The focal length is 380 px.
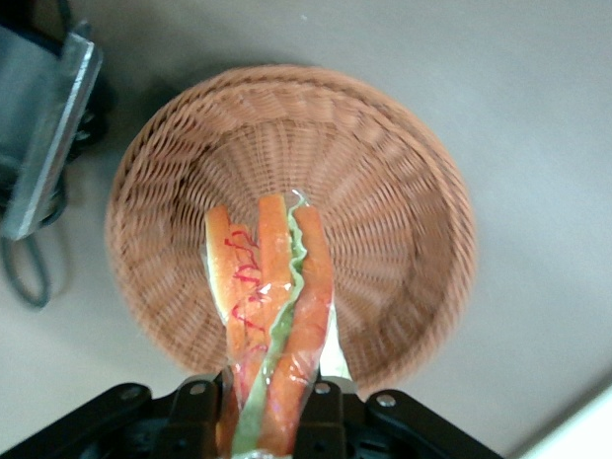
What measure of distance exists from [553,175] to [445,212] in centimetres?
11.3

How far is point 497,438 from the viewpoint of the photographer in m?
0.422

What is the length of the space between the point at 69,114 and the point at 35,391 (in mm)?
373

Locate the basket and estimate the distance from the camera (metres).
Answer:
[407, 209], 0.324 metres

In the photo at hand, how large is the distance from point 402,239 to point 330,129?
0.367 ft

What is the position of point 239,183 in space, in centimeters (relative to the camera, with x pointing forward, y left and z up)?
(32.5, 5.6, 3.9)

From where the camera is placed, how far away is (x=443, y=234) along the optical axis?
29.5 centimetres

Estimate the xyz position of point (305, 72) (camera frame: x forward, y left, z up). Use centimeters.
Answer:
(25.3, 0.0, 10.3)

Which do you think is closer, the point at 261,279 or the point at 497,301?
the point at 261,279

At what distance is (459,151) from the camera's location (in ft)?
1.034

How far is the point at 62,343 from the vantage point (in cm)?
42.1

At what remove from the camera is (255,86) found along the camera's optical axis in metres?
0.258

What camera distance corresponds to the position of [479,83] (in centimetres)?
29.6

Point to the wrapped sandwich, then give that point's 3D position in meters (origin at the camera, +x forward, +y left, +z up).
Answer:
(273, 309), at (0.128, 0.011, -0.027)

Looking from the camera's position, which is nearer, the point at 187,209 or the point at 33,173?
the point at 33,173

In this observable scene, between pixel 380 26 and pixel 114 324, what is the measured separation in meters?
0.382

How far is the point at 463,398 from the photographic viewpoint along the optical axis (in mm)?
405

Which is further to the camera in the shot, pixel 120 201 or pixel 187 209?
pixel 187 209

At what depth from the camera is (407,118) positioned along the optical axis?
0.256 m
